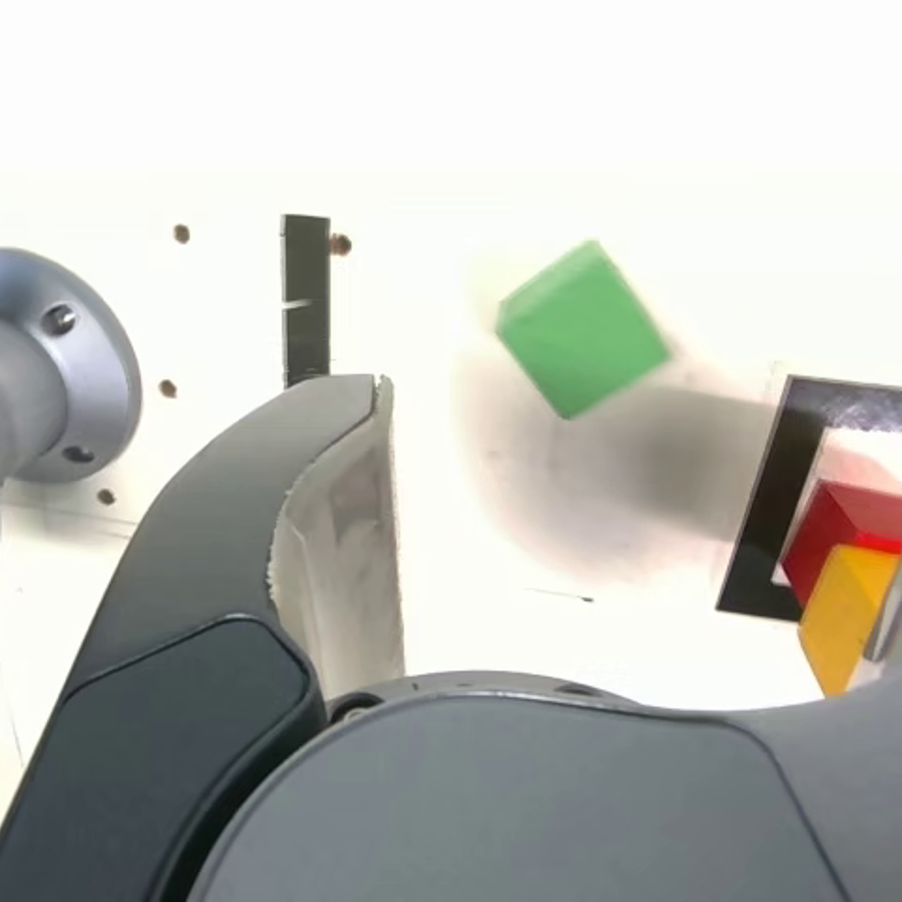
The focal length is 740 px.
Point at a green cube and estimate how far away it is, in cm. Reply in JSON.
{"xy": [574, 327], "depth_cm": 23.2}
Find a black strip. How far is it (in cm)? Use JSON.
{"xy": [303, 233], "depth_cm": 27.7}
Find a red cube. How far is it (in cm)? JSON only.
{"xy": [846, 515], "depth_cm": 25.7}
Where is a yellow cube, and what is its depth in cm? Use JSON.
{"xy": [859, 574], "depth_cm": 23.7}
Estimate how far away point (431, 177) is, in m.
0.259
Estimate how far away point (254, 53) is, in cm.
25.3
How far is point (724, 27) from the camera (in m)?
0.224
